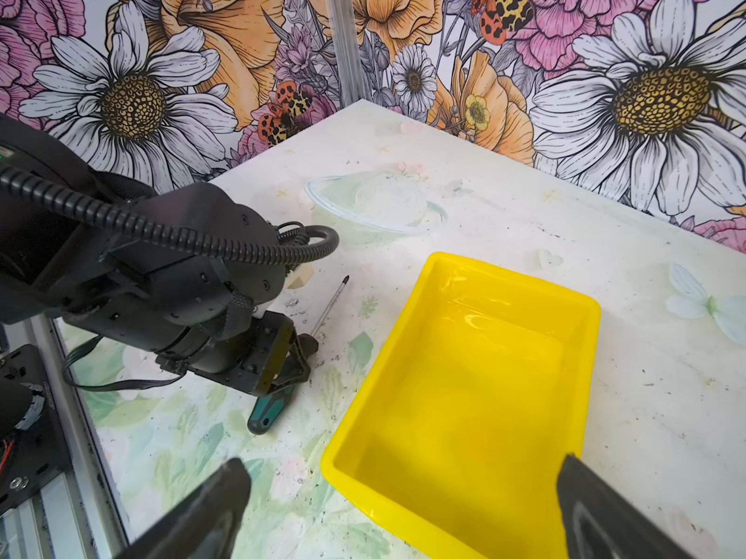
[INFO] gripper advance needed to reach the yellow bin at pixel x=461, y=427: 167 millimetres
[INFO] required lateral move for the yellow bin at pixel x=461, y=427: right
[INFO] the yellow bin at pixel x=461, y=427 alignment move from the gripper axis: right by 64 millimetres, down by 172 millimetres
